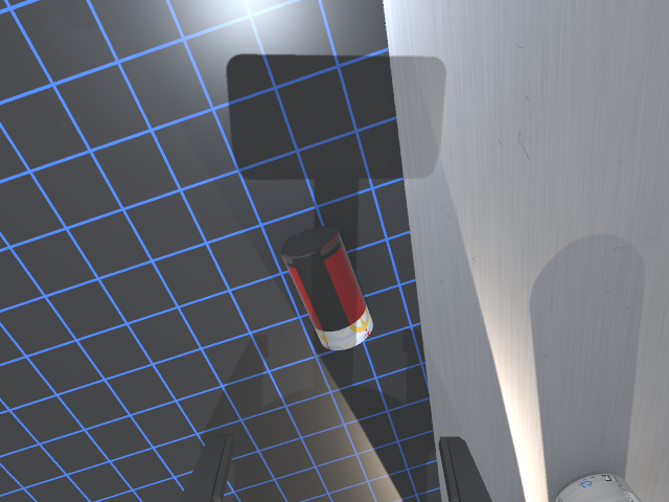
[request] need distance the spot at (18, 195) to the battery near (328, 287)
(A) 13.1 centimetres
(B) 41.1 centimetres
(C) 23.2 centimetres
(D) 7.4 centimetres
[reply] (A)
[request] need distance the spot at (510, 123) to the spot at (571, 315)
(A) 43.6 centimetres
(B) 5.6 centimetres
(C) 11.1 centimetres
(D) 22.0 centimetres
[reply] (C)
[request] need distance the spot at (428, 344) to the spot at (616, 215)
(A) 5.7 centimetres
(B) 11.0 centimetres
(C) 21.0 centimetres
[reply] (B)
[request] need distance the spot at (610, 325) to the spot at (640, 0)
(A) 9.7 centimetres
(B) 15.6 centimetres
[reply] (B)
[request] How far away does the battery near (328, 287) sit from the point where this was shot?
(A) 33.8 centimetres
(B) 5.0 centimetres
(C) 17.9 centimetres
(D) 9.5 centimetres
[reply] (C)
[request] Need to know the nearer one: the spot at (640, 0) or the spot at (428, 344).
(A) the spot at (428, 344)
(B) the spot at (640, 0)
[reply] (B)
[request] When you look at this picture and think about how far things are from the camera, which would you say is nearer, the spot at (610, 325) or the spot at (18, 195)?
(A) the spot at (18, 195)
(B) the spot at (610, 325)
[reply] (A)
